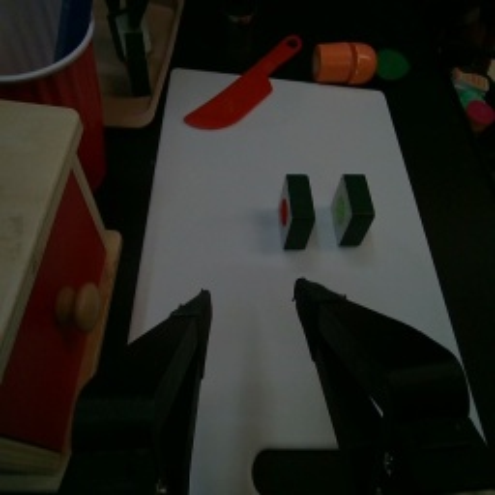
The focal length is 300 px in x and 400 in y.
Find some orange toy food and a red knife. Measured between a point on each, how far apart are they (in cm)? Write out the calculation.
Orange toy food: pixel (349, 64), depth: about 34.7 cm
Red knife: pixel (242, 87), depth: about 34.1 cm
Offset across the image: about 12.7 cm
Depth offset = 34.7 - 34.1 = 0.6 cm
Total distance = sqrt(offset across the image^2 + depth offset^2) = sqrt(12.7^2 + 0.6^2) = 12.7 cm
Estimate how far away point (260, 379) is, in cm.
21.9
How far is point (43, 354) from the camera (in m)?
0.162
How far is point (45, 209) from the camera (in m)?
0.141
